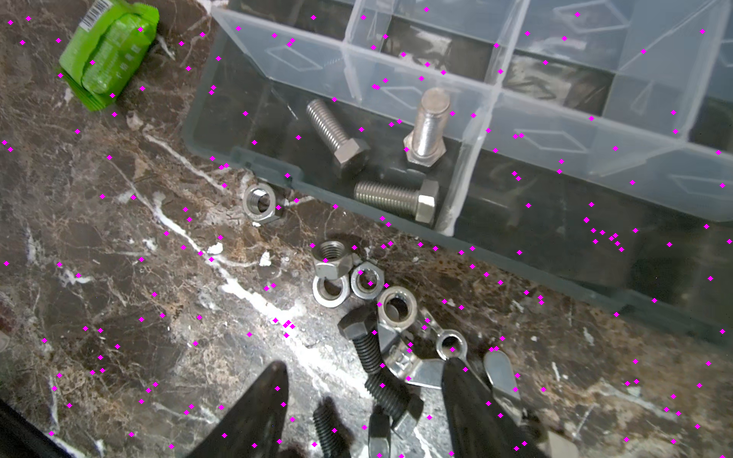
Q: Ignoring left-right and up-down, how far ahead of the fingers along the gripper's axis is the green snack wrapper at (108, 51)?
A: 16.2 cm
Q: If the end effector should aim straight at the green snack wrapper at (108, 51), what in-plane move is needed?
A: 18.6 cm to the left / 11.0 cm up
